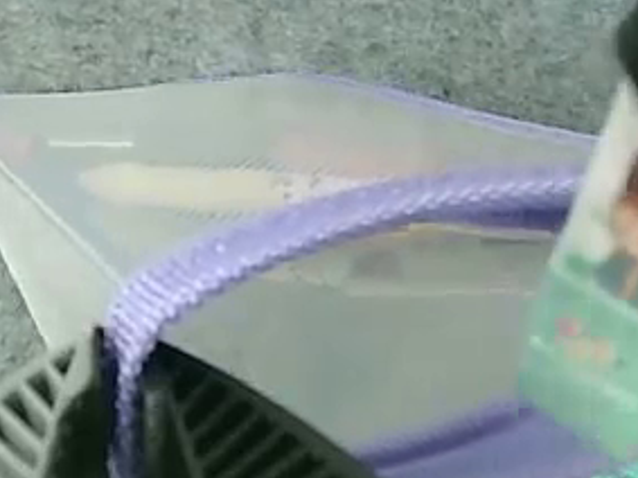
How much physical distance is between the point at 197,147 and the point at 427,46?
92 mm

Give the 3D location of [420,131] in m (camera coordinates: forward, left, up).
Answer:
(0.341, -0.033, 0.035)

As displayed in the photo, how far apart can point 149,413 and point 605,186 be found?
58 millimetres

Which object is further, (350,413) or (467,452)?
(350,413)

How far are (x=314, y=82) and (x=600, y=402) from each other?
0.227 metres

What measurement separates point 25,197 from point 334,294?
98mm

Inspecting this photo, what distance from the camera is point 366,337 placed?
11.71 inches

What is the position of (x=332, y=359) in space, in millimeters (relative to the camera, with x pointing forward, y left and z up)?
(292, -4, -34)

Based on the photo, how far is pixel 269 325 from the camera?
291 millimetres

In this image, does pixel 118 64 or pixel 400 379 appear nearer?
pixel 400 379

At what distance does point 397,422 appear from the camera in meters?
0.288

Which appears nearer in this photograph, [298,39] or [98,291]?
[98,291]

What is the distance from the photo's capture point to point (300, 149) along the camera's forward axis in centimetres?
32.8

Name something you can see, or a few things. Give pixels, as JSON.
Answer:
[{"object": "translucent pouch", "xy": [262, 262]}]

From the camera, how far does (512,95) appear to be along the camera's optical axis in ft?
1.177

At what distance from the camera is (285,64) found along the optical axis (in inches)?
13.47

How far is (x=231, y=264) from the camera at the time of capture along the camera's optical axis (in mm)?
130

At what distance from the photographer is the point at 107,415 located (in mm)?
125
